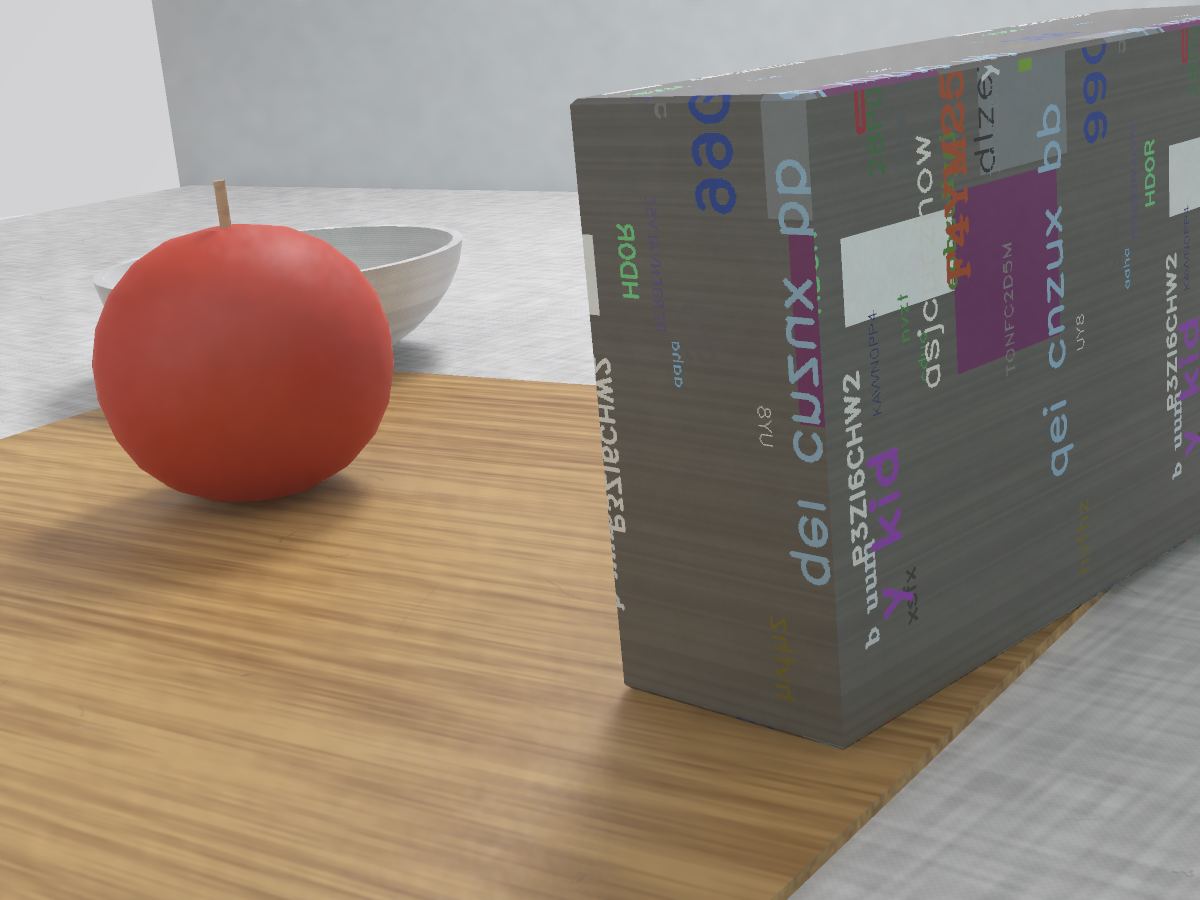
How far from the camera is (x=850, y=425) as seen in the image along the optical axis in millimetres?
235

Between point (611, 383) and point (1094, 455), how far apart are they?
3.26 inches

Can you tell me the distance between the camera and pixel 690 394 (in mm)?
247

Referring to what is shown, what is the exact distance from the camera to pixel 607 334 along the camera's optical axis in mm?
255

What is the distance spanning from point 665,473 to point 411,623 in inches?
2.92

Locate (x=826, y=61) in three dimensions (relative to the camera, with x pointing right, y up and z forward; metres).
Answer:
(0.035, 0.061, 0.277)

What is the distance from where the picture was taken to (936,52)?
10.77 inches

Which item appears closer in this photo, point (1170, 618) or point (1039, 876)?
point (1039, 876)

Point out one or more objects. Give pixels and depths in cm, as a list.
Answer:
- box [892, 356]: 24.0 cm

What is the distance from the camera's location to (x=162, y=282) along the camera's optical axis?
0.366 metres

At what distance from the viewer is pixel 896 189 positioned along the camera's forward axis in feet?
0.775

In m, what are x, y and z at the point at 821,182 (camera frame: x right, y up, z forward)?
(0.028, 0.034, 0.224)

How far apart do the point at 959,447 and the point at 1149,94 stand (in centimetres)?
7.2

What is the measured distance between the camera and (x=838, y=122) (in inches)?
8.87

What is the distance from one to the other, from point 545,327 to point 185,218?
0.436 metres

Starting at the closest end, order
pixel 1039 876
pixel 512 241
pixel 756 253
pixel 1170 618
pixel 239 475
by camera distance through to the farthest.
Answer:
pixel 1039 876
pixel 756 253
pixel 1170 618
pixel 239 475
pixel 512 241

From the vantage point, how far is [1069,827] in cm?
22.2

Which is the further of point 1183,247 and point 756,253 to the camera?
point 1183,247
